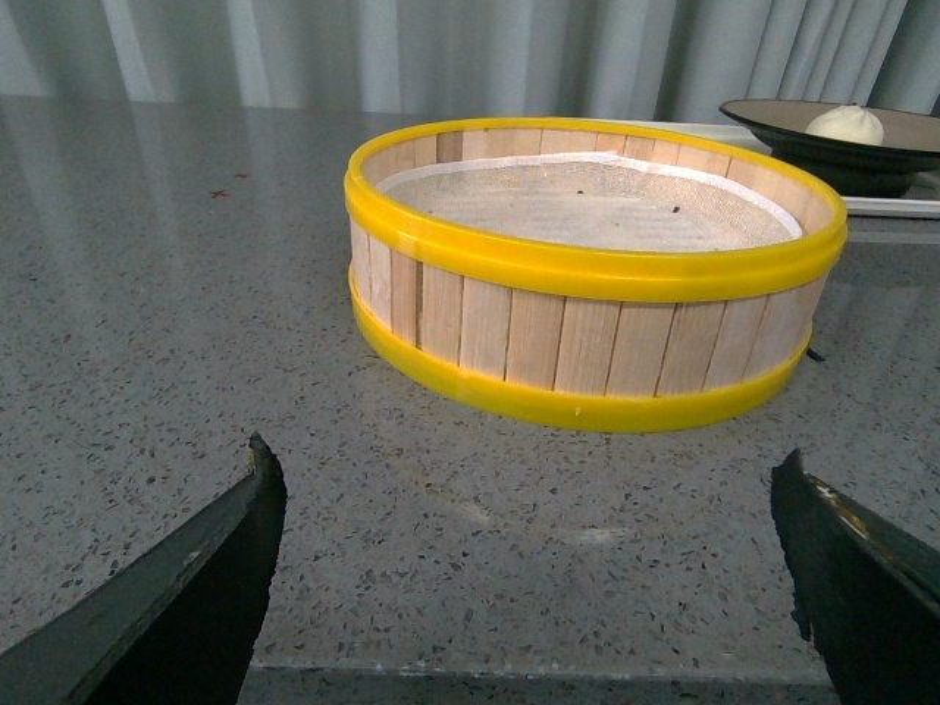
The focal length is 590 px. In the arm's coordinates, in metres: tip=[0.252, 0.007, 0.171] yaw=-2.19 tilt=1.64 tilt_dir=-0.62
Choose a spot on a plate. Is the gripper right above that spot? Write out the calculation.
Plate: pixel (857, 169)
Where the gripper would land: (502, 704)
Offset right in the image ~ 0.266 m
Offset up in the image ~ 0.348 m
Image right, in the arm's axes = (cos(yaw), sin(yaw)) = (cos(-2.19), sin(-2.19)) = (-0.580, -0.814)
Image up, in the arm's axes = (-sin(yaw), cos(yaw)) = (0.814, -0.580)
Move = offset right * image right + offset up * image up = 0.266 * (-0.580, -0.814) + 0.348 * (0.814, -0.580) = (0.129, -0.418) m
Target = tip + move = (0.252, 0.007) + (0.129, -0.418) = (0.381, -0.411) m
Length of the move = sqrt(0.129**2 + (-0.418)**2) = 0.437 m
Lined up (within 0.02 m)? 0.437 >= 0.02, so no
